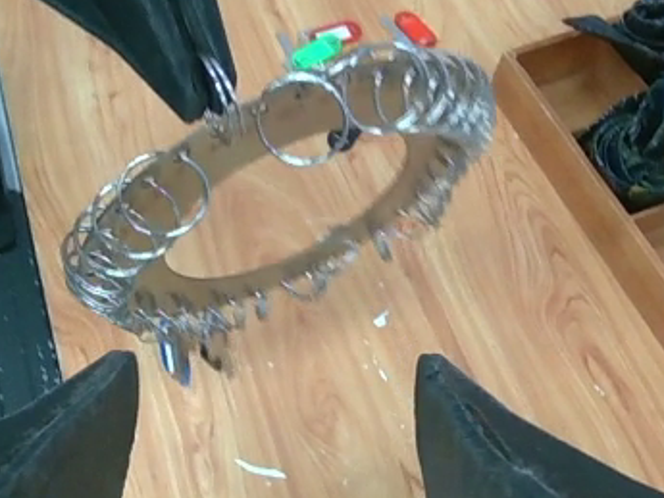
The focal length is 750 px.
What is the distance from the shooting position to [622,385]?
0.532 m

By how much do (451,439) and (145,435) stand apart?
41.5 cm

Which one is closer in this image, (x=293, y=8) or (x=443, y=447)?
(x=443, y=447)

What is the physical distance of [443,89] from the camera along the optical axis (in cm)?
20.9

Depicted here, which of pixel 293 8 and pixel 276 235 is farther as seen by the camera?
pixel 293 8

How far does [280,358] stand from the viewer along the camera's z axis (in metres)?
0.525

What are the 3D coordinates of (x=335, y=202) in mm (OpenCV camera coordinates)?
(3, -36, 591)

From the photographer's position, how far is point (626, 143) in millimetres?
559

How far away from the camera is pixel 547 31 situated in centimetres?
69.5

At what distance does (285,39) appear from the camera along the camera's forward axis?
0.671m

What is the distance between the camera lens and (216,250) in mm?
564

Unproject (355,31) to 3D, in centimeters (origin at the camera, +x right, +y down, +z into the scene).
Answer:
(2.0, -19.5, 68.0)

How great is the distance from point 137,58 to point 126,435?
0.306 feet

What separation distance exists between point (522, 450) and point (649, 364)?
1.619 feet

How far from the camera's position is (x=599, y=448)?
508 mm

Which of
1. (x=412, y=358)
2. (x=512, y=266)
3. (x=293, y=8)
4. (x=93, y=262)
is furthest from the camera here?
(x=293, y=8)

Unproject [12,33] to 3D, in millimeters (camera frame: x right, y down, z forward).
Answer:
(-283, -191, 656)

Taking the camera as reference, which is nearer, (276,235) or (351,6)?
(276,235)

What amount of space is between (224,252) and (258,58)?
0.640 feet

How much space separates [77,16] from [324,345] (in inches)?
14.64

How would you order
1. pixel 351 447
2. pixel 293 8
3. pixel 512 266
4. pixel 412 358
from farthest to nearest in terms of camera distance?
pixel 293 8, pixel 512 266, pixel 412 358, pixel 351 447

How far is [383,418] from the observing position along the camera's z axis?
508 mm

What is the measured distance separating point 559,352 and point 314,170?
0.233m
